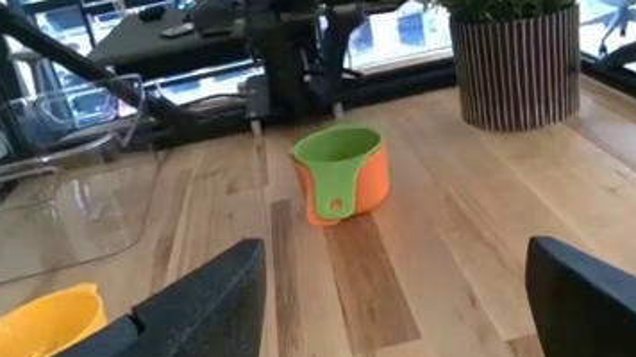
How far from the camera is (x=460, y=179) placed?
0.527 metres

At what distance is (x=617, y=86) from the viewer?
649 millimetres

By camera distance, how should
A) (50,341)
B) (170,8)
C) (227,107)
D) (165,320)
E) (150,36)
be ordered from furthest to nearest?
(170,8)
(150,36)
(227,107)
(50,341)
(165,320)

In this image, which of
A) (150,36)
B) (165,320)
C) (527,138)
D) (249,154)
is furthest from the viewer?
(150,36)

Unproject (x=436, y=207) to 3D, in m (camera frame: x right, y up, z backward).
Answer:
(0.101, -0.025, -0.489)

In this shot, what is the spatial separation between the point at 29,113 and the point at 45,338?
369 mm

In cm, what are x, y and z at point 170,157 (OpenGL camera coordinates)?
(-18.2, 2.6, -73.4)

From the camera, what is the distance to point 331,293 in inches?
16.27

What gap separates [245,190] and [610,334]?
53.5 centimetres

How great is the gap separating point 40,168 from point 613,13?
3399mm

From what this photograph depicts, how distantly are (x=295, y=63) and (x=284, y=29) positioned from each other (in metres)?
0.232

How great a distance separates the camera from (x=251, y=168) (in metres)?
0.646

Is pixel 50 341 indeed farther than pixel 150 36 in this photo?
No

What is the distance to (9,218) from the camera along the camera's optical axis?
1.623ft

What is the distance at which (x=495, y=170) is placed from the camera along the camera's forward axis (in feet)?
1.730

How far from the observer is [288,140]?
0.705 metres

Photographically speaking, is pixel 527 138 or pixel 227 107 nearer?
pixel 527 138

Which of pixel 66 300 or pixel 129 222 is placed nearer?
pixel 66 300

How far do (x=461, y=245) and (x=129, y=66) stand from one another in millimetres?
855

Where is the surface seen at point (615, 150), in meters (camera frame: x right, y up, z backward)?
(0.273, 0.025, -0.516)

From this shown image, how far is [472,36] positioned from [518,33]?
0.047 metres

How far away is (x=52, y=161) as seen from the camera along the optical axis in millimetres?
474

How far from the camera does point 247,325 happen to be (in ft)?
0.304
